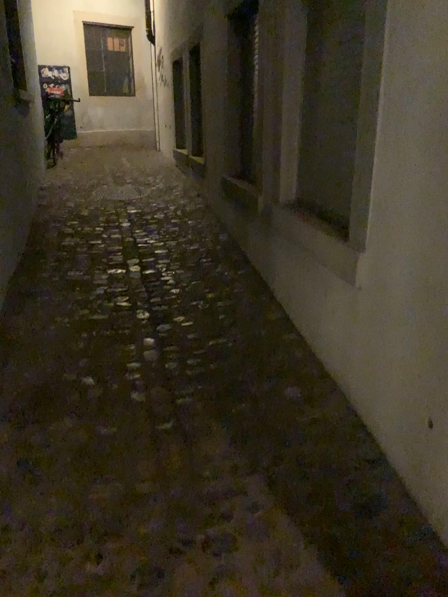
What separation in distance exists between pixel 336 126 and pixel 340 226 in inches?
17.4

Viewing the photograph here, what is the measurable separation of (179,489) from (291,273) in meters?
1.38

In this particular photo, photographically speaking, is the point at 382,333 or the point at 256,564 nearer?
the point at 256,564

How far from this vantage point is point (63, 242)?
398 cm

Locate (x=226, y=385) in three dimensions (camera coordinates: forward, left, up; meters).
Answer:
(2.21, -0.01, -0.42)

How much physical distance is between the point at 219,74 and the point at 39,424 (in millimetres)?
3150

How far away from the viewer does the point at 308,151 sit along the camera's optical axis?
8.41 feet

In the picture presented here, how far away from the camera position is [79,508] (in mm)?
1583

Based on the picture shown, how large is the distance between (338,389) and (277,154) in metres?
1.48

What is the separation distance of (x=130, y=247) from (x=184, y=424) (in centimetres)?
222

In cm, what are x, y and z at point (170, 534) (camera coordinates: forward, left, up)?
(150, 16, -74)

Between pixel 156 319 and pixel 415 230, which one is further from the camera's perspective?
pixel 156 319

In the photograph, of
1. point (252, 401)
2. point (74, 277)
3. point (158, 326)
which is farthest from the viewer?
point (74, 277)

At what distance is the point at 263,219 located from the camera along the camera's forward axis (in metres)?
3.20

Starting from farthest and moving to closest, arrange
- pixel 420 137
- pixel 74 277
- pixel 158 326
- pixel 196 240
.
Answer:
pixel 196 240 → pixel 74 277 → pixel 158 326 → pixel 420 137

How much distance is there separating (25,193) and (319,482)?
10.3 ft

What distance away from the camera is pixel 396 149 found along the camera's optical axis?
1542 mm

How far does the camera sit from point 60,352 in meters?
2.44

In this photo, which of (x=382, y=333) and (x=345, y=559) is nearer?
(x=345, y=559)

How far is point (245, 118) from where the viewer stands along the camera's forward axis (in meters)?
3.83

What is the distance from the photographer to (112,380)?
225 cm

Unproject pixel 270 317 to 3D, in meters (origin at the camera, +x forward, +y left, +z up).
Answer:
(2.78, -0.27, -0.14)

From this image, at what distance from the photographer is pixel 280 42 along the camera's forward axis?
8.78 feet
